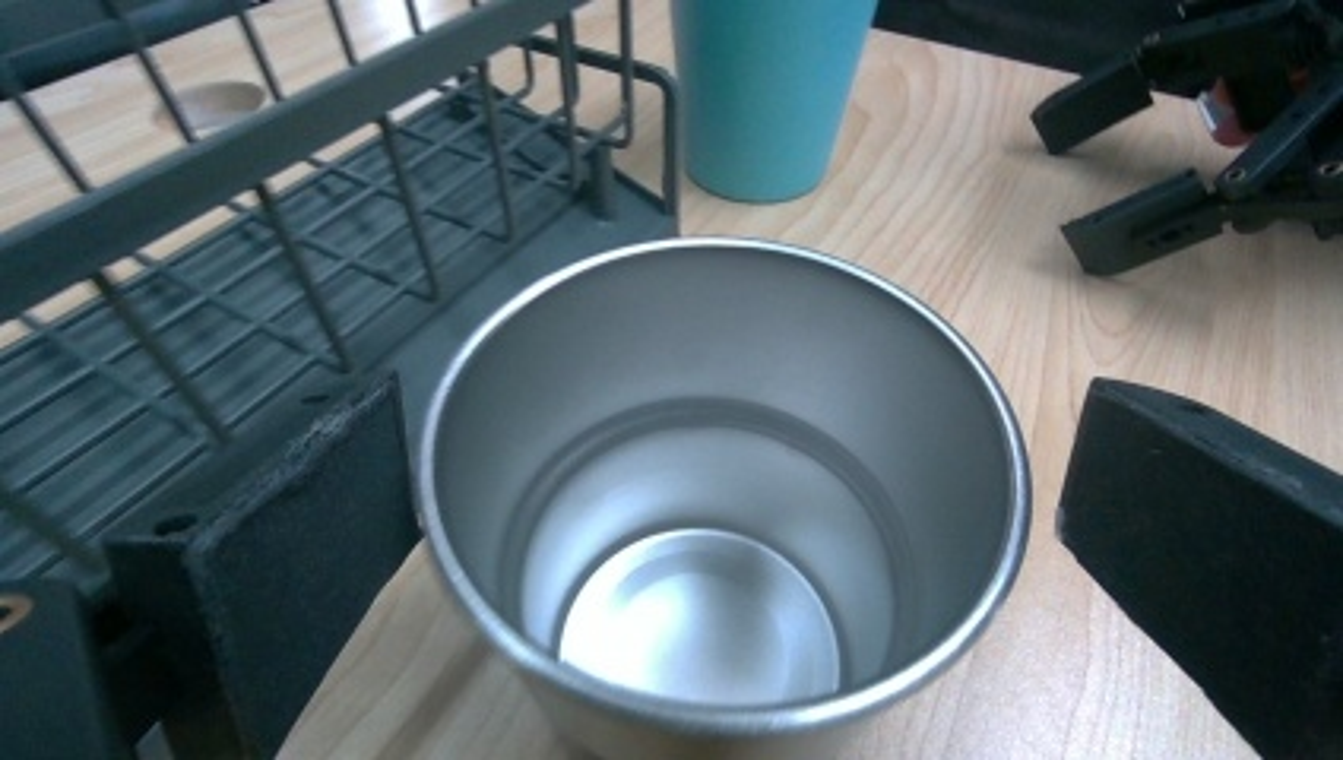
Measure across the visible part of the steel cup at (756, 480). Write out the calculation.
Real size ≈ 7.5 cm
Edge pixels: (436, 556), (1015, 419)
Size in pixels = √((1015 - 436)² + (556 - 419)²) = 595 px
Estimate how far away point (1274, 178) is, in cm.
19.5
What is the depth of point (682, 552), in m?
0.155
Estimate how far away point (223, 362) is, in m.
0.166
